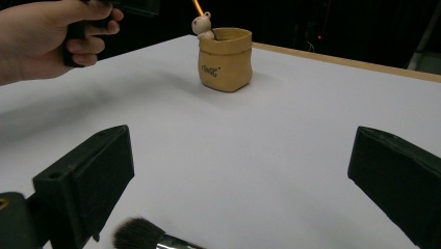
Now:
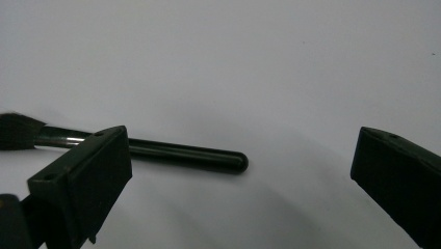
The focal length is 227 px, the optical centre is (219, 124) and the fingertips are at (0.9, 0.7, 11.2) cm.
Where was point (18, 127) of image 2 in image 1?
[145, 233]
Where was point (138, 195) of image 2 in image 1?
out of view
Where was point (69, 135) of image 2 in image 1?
[186, 247]
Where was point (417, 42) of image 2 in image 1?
out of view
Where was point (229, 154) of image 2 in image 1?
out of view
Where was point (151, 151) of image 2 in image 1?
out of view
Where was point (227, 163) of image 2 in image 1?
out of view
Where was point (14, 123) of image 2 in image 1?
[142, 229]
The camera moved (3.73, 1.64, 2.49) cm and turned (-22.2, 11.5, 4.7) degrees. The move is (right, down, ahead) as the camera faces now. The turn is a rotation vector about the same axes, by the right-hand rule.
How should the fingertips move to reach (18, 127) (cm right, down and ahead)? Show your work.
In image 1: (145, 233)
Lens distortion: small
With the camera's turn undone = (145, 233) rotated by (22.2, -11.5, -4.7) degrees = (107, 149)
Parallax in x = 107 - 18 = 89 px
Pixels from centre = 107 - 219 = -112 px
Depth = (focal length · move right - pixels from centre · move ahead) / parallax = (227 · 3.73 - (-112) · 2.49) / 89 = (846.71 - (-278.88)) / 89 = 1125.59 / 89 = 12.6 cm
Right of the camera ≈ -11.3 cm
Down from the camera ≈ 0.2 cm
From the fingertips = (right, down, depth) - fingertips = (-11.3, 0.2, 12.6) - (0.9, 0.7, 11.2) = (-12.2, -0.5, 1.4) cm
If I closed now, would that point be between the fingertips? no
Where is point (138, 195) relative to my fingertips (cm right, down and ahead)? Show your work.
In image 1: out of view, so can't triangulate
Estimated depth ≈ 11.9 cm
Right of the camera = (x - centre x) · depth / focal length = (138 - 219) · 11.9 / 227 = -4.2 cm
Down from the camera = (y - centre y) · depth / focal length = (195 - 124) · 11.9 / 227 = 3.7 cm
From the fingertips = (right, down, depth) - fingertips = (-4.2, 3.7, 11.9) - (0.9, 0.7, 11.2) = (-5.1, 3.0, 0.7) cm
If I closed now, would that point be between the fingertips? no
